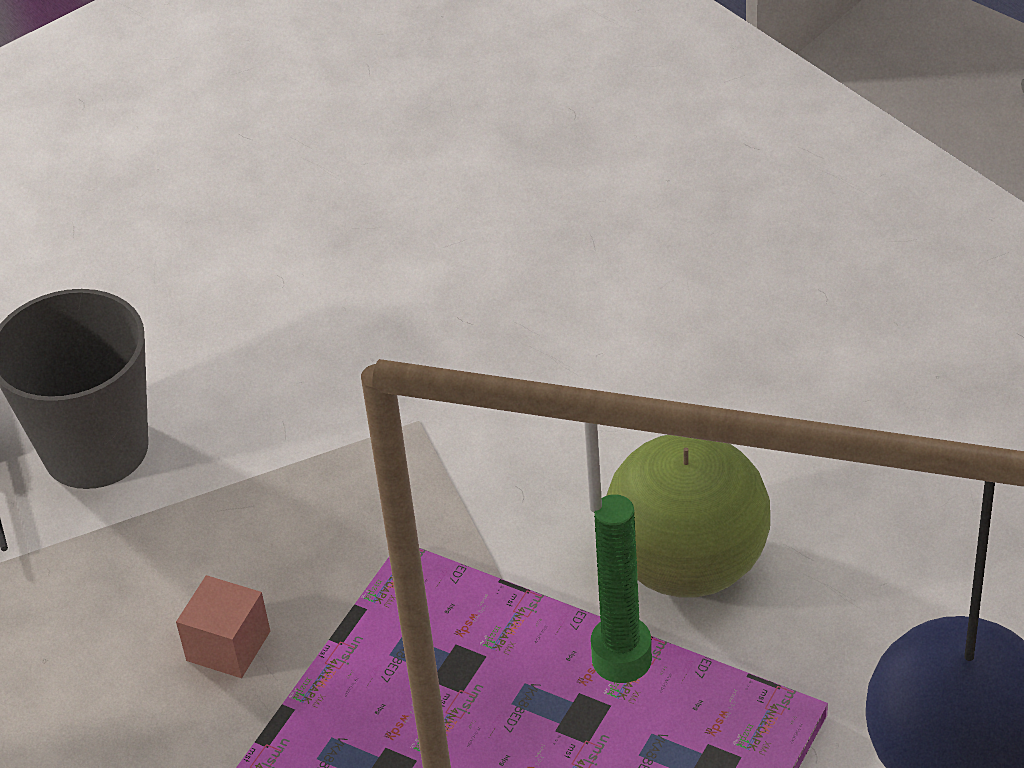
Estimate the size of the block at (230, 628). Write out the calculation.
Real size ≈ 4.6 cm
Edges: (181, 613), (265, 639)
Size in the image = √((265 - 181)² + (639 - 613)²) = 88 px
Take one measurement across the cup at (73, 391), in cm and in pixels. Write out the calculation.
Real size ≈ 10.7 cm
Edges: (69, 289), (77, 487)
Size in the image = √((77 - 69)² + (487 - 289)²) = 198 px
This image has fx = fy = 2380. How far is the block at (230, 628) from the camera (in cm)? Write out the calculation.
Depth = focal length × real size / size in the image = 2380 × 4.6 / 88 = 124.4 cm
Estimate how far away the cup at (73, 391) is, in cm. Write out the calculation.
Depth = focal length × real size / size in the image = 2380 × 10.7 / 198 = 128.6 cm
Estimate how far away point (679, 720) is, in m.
1.148
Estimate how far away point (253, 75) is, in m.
1.534
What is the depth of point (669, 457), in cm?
117.9
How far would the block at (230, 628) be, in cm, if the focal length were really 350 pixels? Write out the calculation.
Depth = focal length × real size / size in the image = 350 × 4.6 / 88 = 18.3 cm
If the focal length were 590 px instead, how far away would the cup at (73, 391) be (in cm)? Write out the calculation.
Depth = focal length × real size / size in the image = 590 × 10.7 / 198 = 31.9 cm
